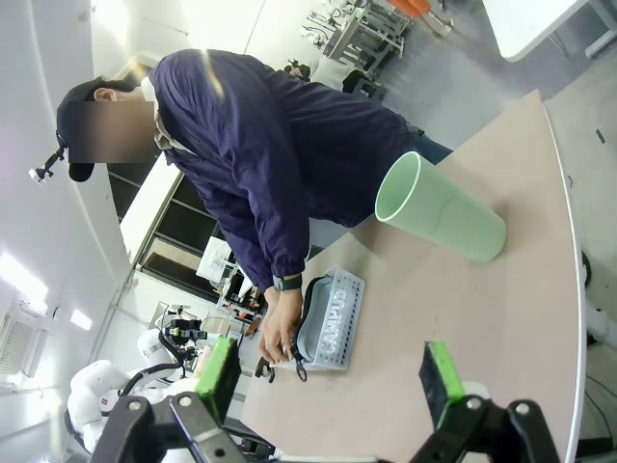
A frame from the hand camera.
distance camera to point column 414, row 391 (millimetres) = 443
range to point column 158, row 199 (millimetres) = 5295
estimated depth of point column 201, row 68 (millimetres) = 620
point column 583, row 280 depth (millimetres) = 273
point column 93, row 290 z-depth (millimetres) = 4086
point column 424, row 239 range from camera (millimetres) = 581
